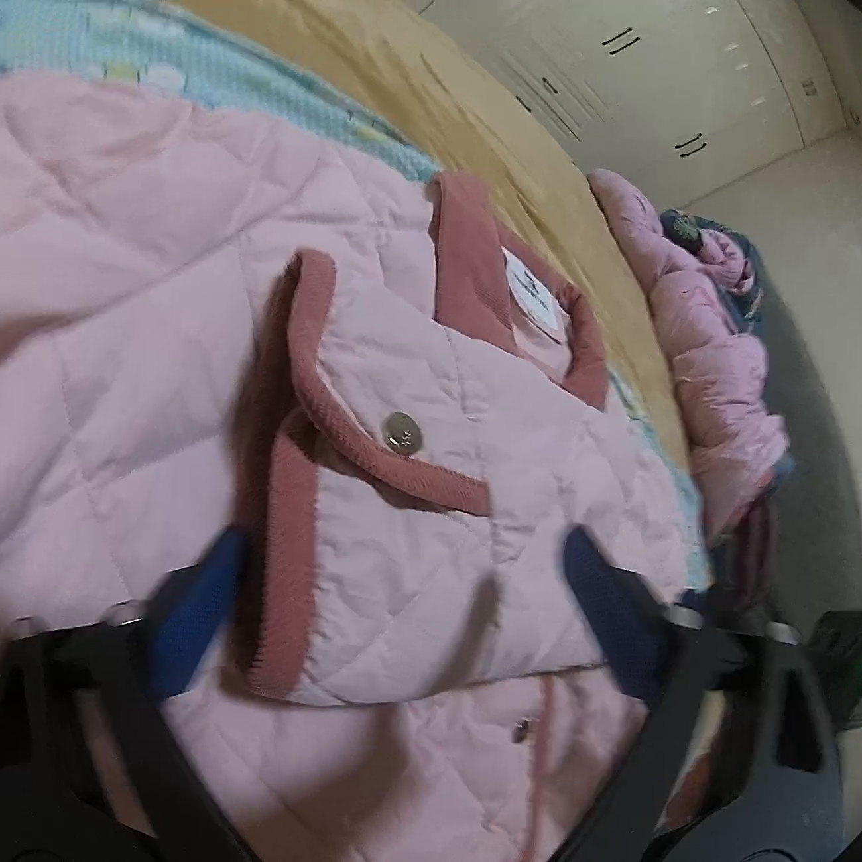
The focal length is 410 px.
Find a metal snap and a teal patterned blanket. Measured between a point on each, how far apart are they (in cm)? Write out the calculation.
Metal snap: at (402, 433), depth ≈ 12.3 cm
Teal patterned blanket: at (271, 87), depth ≈ 21.0 cm
Gap across the image ≈ 26.4 cm
Depth gap = 21.0 - 12.3 = 8.7 cm
Distance = sqrt(gap across the image^2 + depth gap^2) = sqrt(26.4^2 + 8.7^2) = 27.8 cm
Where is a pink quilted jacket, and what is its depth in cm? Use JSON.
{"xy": [72, 279], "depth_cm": 8.2}
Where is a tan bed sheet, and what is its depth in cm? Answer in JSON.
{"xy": [470, 113], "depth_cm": 52.7}
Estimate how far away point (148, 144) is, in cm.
10.9
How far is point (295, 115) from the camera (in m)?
0.22
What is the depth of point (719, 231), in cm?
105.8
